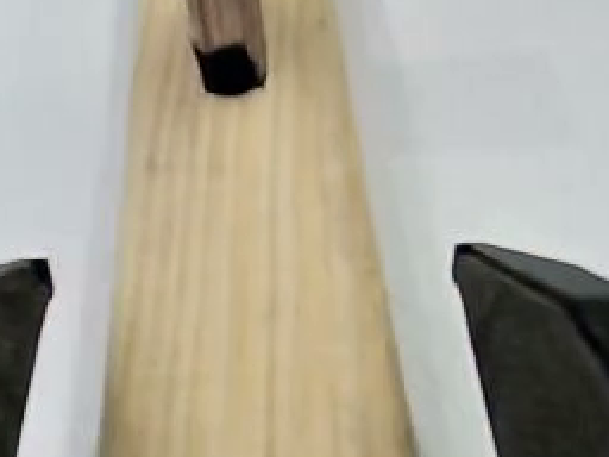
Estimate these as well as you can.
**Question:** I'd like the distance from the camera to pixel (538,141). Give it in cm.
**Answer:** 16.1cm.

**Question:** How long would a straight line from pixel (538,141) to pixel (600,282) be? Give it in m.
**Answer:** 0.086m.

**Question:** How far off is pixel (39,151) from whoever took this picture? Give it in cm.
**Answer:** 15.6cm.

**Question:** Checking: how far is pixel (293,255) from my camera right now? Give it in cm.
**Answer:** 11.4cm.

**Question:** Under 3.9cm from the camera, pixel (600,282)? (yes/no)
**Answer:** No.

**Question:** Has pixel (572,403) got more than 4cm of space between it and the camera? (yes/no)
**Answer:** Yes.

